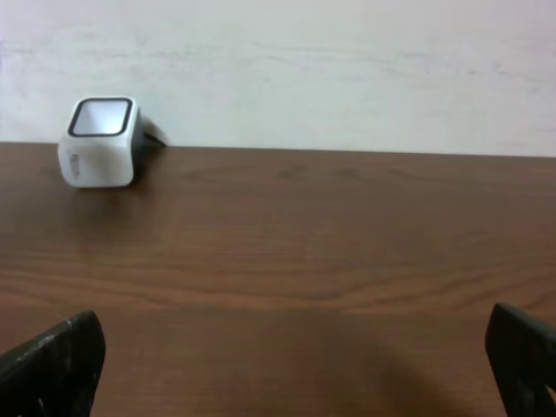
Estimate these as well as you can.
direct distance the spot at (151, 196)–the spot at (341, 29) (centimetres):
34
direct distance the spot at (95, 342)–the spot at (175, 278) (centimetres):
27
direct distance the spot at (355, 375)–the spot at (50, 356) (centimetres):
23
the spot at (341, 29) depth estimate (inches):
20
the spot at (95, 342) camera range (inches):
4
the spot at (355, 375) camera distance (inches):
10
